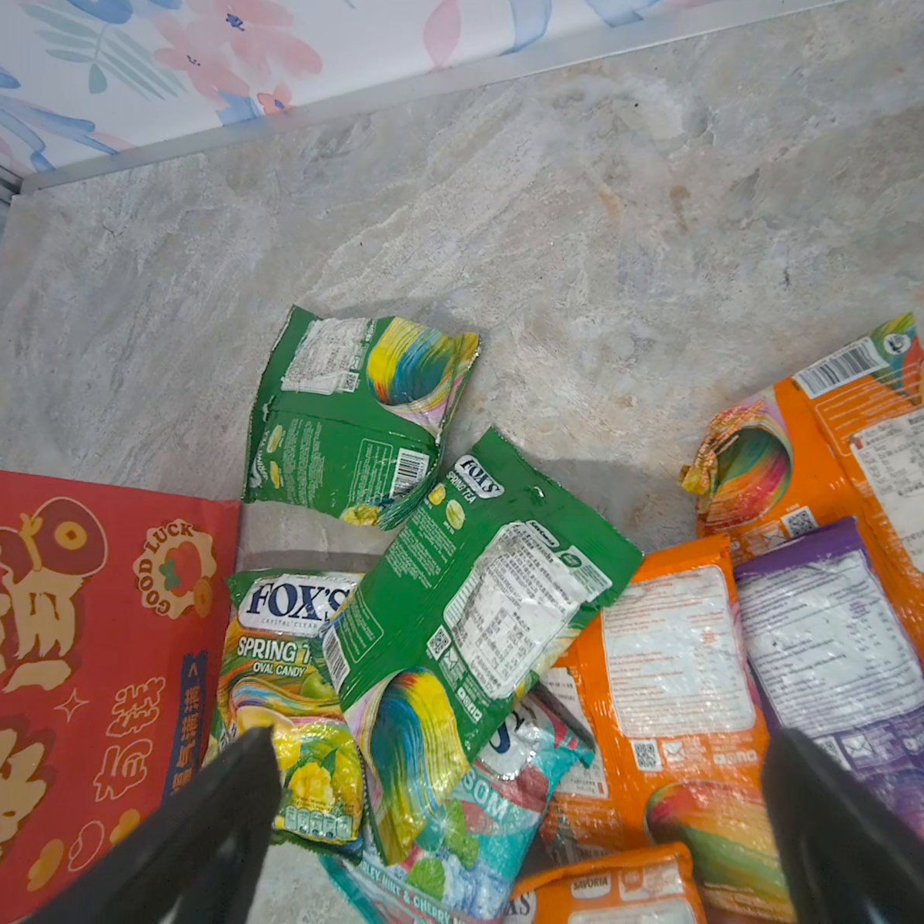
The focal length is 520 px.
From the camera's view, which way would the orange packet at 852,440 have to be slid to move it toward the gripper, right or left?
left
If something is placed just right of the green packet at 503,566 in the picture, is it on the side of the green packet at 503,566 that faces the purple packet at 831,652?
yes
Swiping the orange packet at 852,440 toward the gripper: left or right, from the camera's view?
left
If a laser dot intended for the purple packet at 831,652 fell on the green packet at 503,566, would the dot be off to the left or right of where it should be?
left
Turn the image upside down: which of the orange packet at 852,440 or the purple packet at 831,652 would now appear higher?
the purple packet
